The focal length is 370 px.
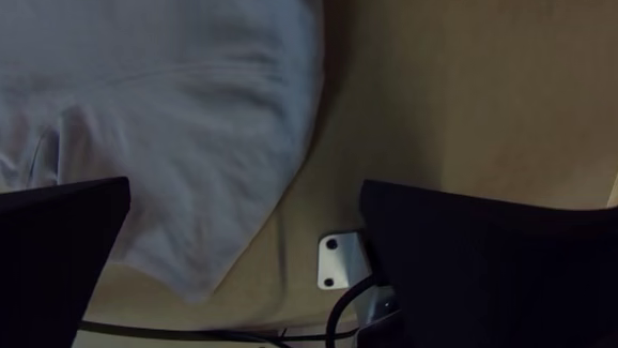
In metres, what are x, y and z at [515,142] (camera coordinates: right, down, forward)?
(0.152, -0.014, 0.238)

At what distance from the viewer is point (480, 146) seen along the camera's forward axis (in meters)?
0.234

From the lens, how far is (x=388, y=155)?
0.226 metres

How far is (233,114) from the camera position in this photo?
196 mm

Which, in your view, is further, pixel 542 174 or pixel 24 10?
pixel 542 174

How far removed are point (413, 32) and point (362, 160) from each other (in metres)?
0.081

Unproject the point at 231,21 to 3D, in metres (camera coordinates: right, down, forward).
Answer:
(-0.038, -0.076, 0.170)

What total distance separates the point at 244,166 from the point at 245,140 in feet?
0.056

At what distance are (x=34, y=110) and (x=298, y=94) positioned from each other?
16.3 cm

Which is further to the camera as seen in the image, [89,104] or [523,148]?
[523,148]

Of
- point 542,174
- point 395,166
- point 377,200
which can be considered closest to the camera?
point 377,200

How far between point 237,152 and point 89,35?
10.8 centimetres

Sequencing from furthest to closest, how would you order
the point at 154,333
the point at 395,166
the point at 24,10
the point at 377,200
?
the point at 154,333
the point at 395,166
the point at 24,10
the point at 377,200

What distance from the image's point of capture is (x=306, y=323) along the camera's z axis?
1.000 feet

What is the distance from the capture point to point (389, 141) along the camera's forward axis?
222 millimetres

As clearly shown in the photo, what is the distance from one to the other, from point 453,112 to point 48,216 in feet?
0.714

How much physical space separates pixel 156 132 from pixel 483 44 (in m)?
0.203

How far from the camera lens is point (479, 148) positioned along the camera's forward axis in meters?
0.235

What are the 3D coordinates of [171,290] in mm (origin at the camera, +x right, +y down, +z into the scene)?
(-103, 97, 268)

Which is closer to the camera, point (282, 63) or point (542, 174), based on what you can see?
point (282, 63)

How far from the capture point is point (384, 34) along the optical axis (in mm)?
187

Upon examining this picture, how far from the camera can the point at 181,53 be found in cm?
17.5

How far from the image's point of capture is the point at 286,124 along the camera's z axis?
19.9 cm
